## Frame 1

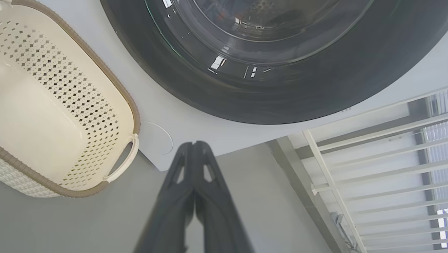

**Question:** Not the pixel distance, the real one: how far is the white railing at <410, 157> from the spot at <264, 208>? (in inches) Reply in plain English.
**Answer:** Close to 33.2 in.

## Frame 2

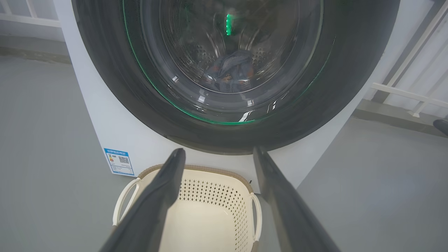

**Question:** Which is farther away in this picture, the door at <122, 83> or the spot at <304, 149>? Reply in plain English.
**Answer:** The spot at <304, 149>.

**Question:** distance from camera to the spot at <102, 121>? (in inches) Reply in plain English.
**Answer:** The spot at <102, 121> sits about 15.8 in away.

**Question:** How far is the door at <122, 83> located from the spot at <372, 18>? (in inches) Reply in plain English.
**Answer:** Around 16.0 in, point to point.

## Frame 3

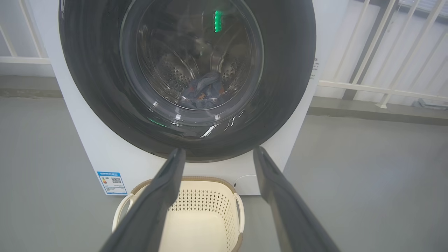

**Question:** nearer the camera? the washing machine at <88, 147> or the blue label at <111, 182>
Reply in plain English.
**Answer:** The washing machine, it seems.

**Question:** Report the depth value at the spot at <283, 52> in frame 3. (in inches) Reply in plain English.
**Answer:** 12.9 in or so.

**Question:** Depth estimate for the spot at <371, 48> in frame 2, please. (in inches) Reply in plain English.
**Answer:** Somewhere near 9.4 in.

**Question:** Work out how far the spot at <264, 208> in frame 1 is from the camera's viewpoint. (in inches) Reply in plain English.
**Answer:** 47.8 in from the camera.

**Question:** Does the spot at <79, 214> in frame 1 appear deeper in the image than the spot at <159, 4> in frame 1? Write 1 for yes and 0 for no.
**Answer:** 1

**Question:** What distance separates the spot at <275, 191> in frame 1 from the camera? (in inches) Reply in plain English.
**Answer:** 55.8 in or so.

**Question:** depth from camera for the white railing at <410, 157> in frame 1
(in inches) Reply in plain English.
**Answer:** It's roughly 55.0 in from the lens.

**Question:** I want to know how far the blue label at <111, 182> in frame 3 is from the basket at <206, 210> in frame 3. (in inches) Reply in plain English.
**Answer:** ~12.2 in

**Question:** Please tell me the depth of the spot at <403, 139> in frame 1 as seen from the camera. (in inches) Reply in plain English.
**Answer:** 53.6 in, roughly.

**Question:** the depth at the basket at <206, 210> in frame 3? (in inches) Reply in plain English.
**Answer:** Estimated at 21.8 in.

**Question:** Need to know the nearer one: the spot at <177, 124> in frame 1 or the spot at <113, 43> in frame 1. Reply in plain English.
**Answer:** The spot at <113, 43> in frame 1 is the nearer one.

